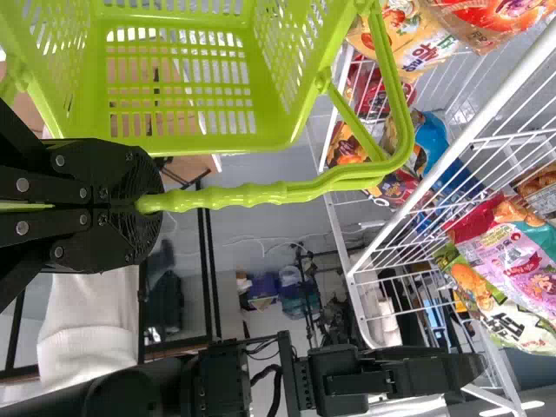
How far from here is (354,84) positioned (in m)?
0.670

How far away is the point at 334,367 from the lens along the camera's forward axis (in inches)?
12.44

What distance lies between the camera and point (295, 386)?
0.326 metres

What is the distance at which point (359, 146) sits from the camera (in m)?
0.709

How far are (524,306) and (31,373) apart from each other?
1.875 meters

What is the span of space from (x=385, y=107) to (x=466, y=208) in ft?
0.984

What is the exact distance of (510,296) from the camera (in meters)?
0.516

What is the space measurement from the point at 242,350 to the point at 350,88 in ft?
1.824

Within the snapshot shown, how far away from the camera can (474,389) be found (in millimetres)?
644

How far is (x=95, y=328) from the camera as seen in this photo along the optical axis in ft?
3.442

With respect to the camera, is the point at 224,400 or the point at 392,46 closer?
the point at 224,400

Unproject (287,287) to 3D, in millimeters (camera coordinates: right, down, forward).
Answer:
(115, 894, 3722)

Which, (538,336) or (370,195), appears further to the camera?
(370,195)

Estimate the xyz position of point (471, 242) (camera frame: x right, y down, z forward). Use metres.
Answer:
(0.286, 0.056, 0.500)

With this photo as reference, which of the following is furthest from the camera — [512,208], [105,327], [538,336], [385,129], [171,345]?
[171,345]

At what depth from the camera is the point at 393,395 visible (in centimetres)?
28.3

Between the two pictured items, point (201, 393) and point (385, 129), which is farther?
point (385, 129)

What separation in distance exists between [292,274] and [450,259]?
3121mm

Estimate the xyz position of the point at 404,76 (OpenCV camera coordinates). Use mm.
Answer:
(199, -202, 531)

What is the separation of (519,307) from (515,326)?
0.040 meters

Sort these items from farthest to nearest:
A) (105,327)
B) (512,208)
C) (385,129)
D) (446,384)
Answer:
(105,327) → (385,129) → (512,208) → (446,384)

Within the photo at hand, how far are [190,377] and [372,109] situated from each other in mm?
612

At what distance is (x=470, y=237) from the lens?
1.640 feet
